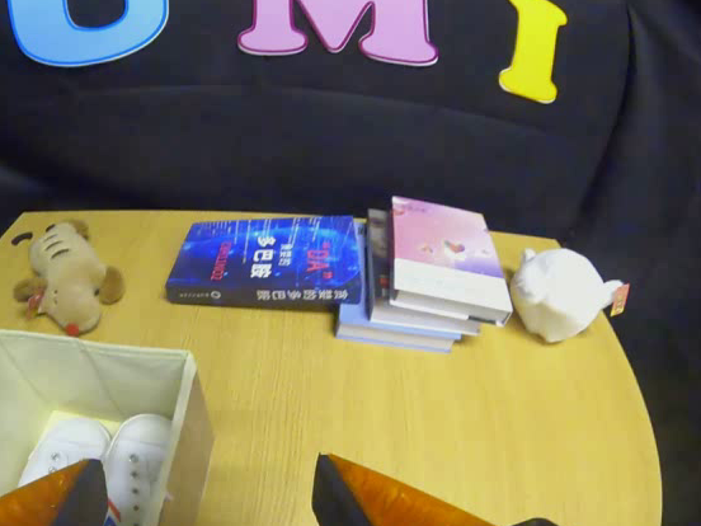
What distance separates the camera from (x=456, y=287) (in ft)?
1.75

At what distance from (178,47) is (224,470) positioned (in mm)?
742

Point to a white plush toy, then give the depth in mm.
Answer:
[559, 294], 556 mm

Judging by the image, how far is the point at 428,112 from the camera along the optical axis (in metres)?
0.77

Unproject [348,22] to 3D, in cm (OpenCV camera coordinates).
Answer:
(3.9, -48.1, 62.4)

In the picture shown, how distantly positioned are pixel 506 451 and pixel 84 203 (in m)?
0.94

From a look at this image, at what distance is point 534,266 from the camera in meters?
0.61

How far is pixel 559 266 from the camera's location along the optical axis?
1.922 feet

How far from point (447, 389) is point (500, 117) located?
0.63 meters

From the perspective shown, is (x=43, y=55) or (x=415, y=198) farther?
(x=415, y=198)

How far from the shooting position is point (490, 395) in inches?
19.88

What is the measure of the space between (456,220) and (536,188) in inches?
15.27

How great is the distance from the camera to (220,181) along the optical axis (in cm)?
79.1

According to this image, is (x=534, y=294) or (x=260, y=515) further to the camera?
(x=534, y=294)

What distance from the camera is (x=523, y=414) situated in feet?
1.58

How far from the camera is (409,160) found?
32.77 inches

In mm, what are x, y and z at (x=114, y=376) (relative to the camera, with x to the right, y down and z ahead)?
(-200, 114, 307)

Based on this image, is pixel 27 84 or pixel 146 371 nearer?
pixel 146 371

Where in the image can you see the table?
(467, 441)

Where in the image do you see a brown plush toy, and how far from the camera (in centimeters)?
(67, 276), 48.6 centimeters
